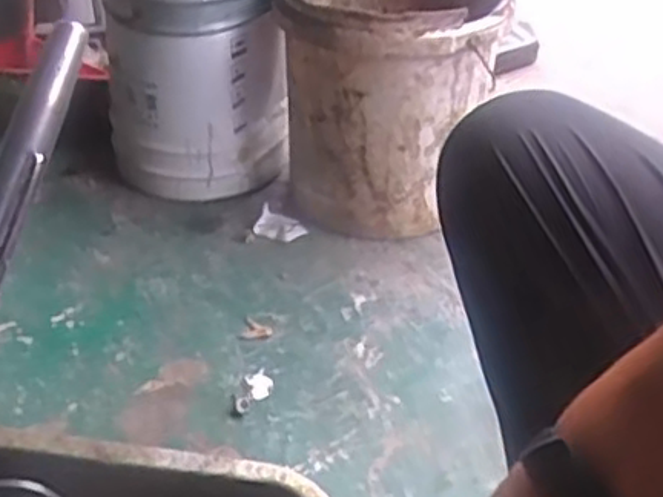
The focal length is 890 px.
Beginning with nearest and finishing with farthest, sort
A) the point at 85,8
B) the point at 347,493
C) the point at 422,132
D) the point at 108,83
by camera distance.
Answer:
1. the point at 347,493
2. the point at 422,132
3. the point at 108,83
4. the point at 85,8

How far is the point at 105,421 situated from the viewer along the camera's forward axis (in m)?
0.89

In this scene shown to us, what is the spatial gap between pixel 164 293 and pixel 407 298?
11.42 inches

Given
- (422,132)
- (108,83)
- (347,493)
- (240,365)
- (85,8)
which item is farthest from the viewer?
(85,8)

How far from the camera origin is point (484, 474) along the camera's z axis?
34.52 inches

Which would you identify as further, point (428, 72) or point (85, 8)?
point (85, 8)

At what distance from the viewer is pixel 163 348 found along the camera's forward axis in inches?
39.08

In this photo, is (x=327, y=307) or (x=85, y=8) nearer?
(x=327, y=307)

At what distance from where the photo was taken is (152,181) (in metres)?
1.25

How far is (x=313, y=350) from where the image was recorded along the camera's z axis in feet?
3.29

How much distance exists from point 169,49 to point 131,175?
27.1 cm

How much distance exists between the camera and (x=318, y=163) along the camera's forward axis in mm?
1176

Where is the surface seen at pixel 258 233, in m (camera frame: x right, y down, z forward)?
(-0.097, -0.019, 1.177)

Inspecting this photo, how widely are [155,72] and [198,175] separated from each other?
163 mm

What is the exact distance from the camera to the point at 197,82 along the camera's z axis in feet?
3.69

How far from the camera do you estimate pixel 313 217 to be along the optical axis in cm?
122.0

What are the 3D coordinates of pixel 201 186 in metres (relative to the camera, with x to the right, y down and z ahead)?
(-0.179, -0.085, 1.214)

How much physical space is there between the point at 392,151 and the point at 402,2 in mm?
264

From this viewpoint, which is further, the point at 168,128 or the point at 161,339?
the point at 168,128

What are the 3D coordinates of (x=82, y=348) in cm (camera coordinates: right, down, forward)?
(-27.8, 11.3, 98.2)

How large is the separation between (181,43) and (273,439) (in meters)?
0.50

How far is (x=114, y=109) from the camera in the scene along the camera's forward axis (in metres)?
1.28

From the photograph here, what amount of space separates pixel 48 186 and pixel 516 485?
0.93 m
